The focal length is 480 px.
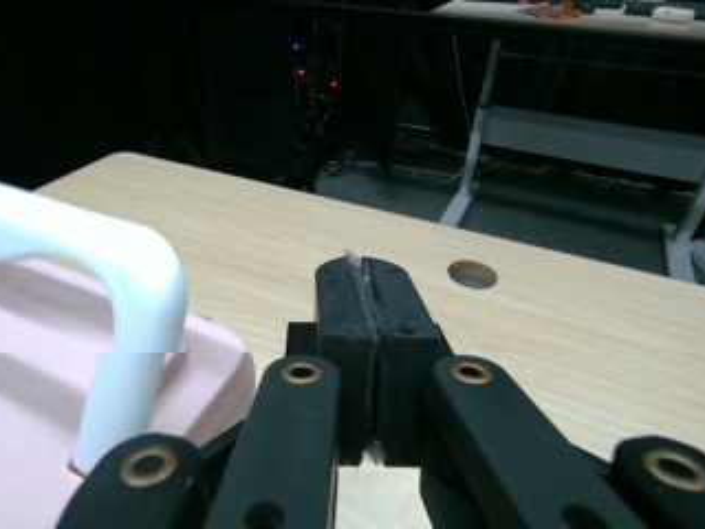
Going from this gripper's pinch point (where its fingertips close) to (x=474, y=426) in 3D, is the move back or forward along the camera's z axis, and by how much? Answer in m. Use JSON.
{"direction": "back", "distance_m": 0.051}

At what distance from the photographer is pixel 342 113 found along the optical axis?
2230 millimetres

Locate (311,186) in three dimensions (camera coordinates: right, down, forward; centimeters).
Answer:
(-17.5, -33.1, 202.2)

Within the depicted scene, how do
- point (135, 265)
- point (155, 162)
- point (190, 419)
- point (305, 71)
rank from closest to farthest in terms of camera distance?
point (135, 265), point (190, 419), point (155, 162), point (305, 71)

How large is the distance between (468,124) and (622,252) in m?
0.862

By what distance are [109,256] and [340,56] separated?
7.132 ft

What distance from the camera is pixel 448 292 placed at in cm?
46.9

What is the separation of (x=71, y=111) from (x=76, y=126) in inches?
1.84

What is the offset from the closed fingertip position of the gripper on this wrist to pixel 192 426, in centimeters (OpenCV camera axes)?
(-6.1, 5.5, 6.5)

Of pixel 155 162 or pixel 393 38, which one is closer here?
pixel 155 162

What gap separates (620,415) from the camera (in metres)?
0.362

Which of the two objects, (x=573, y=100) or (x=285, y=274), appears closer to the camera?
(x=285, y=274)

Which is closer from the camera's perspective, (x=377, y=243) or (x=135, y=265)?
(x=135, y=265)

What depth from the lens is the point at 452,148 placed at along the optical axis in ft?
7.550

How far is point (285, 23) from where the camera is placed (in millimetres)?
1649

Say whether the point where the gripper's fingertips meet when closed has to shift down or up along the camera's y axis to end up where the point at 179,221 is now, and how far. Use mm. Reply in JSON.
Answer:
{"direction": "up", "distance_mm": 57}

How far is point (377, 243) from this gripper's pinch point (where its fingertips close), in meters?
0.423

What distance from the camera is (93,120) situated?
141.5cm

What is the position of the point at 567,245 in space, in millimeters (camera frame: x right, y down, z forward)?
(754, -66, 1751)

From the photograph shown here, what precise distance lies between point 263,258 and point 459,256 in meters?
0.208

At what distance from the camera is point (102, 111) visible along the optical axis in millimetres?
1445

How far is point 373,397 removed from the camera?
0.082 metres

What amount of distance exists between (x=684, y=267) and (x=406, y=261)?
150.3 cm

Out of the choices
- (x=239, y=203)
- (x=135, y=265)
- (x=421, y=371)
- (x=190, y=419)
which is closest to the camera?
(x=421, y=371)

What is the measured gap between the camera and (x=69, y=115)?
133.1cm

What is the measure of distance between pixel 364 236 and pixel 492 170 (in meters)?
1.841

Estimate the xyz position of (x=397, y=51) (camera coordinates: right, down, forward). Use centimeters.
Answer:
(17.1, -82.0, 186.0)
